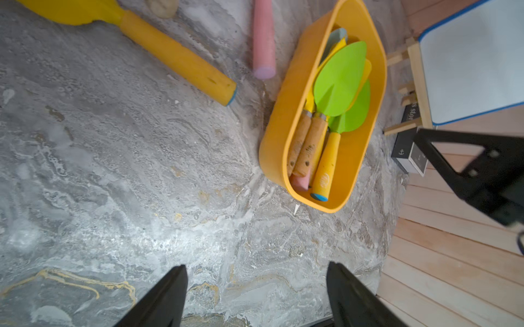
If I poke the yellow-orange plastic storage box @ (348, 16) on its right side, will it slide toward the centre of the photo? -> yes
Would nudging the camera rightward bring the yellow shovel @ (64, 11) closer to the middle of the view? -> no
If a conveyor moved the yellow shovel sideways until it reached the gripper, would it carry the yellow shovel left or right in the camera image? -> right
